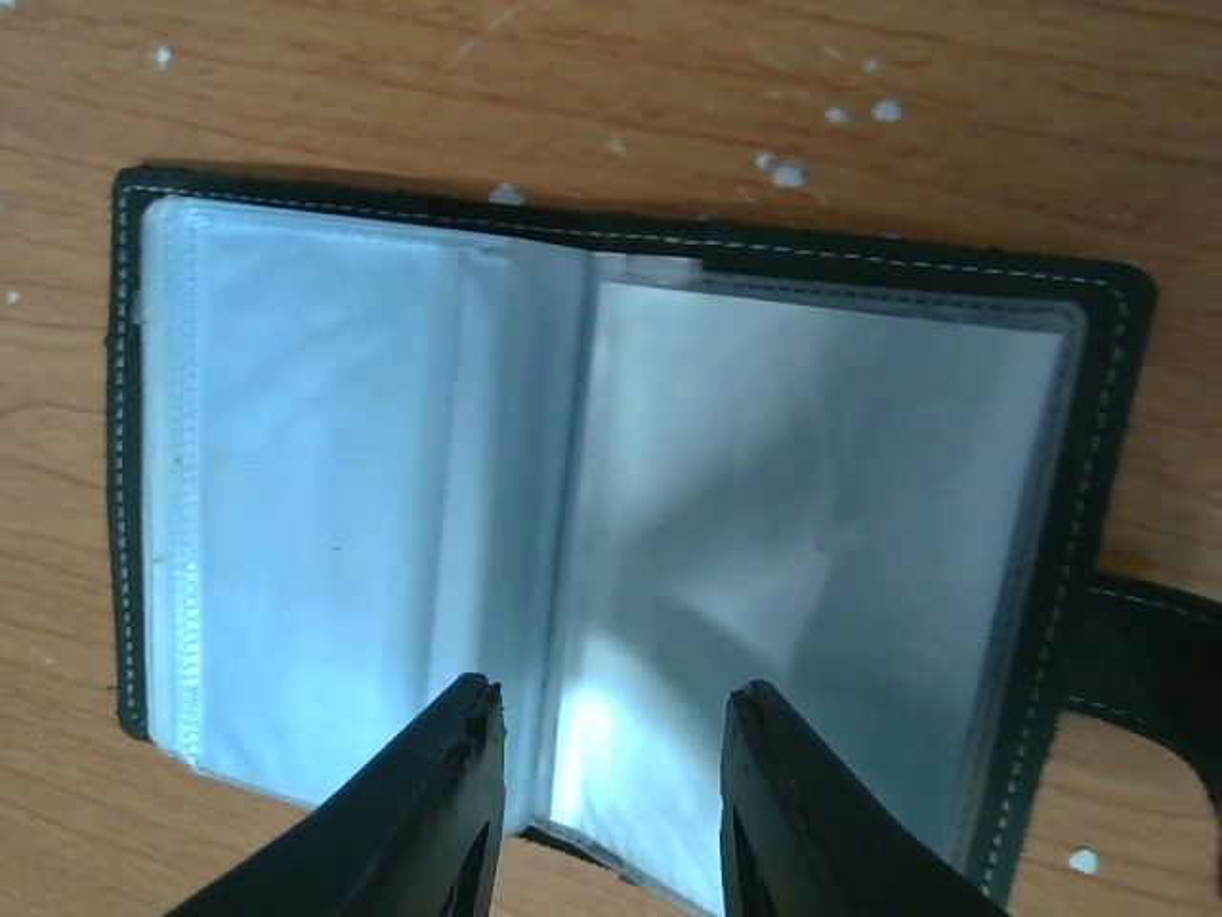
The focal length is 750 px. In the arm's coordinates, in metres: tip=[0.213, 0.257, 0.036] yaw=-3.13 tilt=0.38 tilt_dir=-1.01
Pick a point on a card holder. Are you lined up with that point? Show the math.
Card holder: pixel (625, 467)
Going straight down, the gripper lands at: (644, 656)
Error right in the picture ~ -0.004 m
Error up in the picture ~ 0.028 m
Picture right, in the arm's axes = (cos(yaw), sin(yaw)) = (cos(-3.13), sin(-3.13)) = (-1.000, -0.012)
Picture up, in the arm's axes = (-sin(yaw), cos(yaw)) = (0.012, -1.000)
Move = error right * picture right + error up * picture up = -0.004 * (-1.000, -0.012) + 0.028 * (0.012, -1.000) = (0.004, -0.028) m
Goal = tip + move = (0.213, 0.257) + (0.004, -0.028) = (0.217, 0.229) m
Distance to move = sqrt(0.004**2 + (-0.028)**2) = 0.028 m
Lined up (within 0.02 m)? 0.028 >= 0.02, so no
